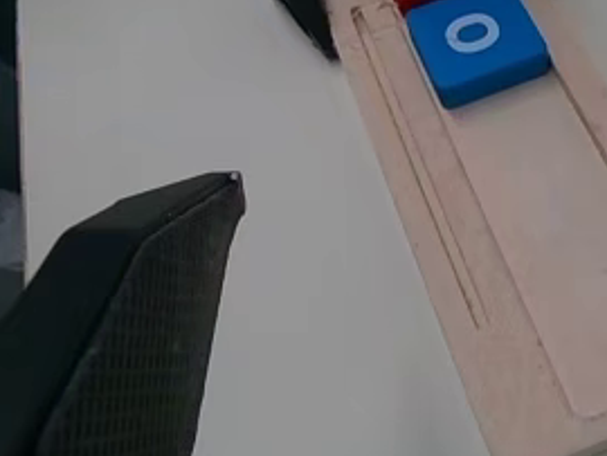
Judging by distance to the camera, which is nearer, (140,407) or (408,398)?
(140,407)

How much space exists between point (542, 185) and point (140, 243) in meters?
0.157

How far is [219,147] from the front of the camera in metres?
0.250

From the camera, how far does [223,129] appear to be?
25.3 cm

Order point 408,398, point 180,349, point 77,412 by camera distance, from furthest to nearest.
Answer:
1. point 408,398
2. point 180,349
3. point 77,412

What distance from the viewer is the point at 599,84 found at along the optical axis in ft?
0.755

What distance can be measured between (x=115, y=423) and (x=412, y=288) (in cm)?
14.8

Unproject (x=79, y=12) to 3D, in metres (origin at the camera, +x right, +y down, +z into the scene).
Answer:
(-0.070, -0.069, 0.290)

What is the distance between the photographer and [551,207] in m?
0.213

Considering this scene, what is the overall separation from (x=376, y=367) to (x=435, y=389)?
15 mm

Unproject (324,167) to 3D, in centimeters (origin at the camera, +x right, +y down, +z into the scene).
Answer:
(0.6, -1.6, 23.8)

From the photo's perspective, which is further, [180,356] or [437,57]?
[437,57]

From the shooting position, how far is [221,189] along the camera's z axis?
101 millimetres

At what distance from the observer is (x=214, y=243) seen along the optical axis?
0.319 feet

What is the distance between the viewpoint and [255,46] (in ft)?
0.872

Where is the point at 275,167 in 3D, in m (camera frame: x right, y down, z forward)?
(-0.007, -0.017, 0.242)

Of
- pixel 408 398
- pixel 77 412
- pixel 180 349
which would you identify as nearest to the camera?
pixel 77 412

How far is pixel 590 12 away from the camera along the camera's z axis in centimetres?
24.6

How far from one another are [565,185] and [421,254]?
0.040 meters

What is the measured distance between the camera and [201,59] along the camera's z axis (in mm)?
268

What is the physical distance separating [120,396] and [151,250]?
0.042 feet

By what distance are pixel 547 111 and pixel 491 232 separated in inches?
1.56
